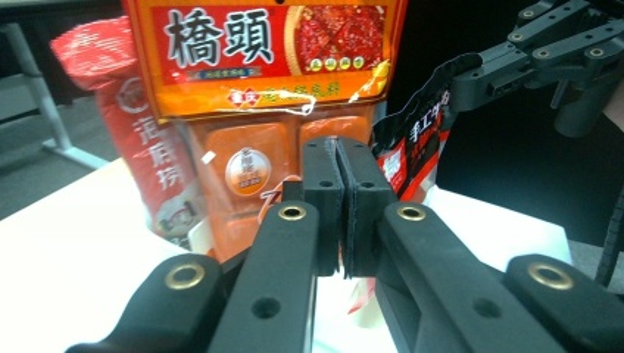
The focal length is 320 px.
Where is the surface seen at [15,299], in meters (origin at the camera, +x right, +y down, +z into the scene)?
(-0.246, 0.102, 0.264)

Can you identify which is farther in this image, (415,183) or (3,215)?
(3,215)

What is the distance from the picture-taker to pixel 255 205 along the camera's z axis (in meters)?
0.251

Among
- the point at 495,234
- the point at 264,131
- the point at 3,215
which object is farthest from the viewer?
the point at 3,215

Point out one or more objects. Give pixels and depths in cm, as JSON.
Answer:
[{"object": "big orange-red packet", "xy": [265, 66], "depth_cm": 22.1}, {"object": "black-and-red packet", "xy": [408, 138], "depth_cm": 17.0}]

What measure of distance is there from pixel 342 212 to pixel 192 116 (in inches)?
6.18

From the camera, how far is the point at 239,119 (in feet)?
0.736

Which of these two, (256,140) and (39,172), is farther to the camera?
(39,172)

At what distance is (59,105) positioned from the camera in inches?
75.82

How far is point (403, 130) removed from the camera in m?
0.165

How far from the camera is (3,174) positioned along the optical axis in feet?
4.602

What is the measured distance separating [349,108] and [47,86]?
7.450 feet

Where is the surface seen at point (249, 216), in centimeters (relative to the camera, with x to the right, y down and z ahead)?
(-4.9, 3.1, 25.2)

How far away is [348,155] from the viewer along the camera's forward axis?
0.108m

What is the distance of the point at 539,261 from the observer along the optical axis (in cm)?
6.0

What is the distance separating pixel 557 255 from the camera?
1.131 ft

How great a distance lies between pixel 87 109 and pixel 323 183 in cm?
235.8

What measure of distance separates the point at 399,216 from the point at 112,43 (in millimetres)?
198
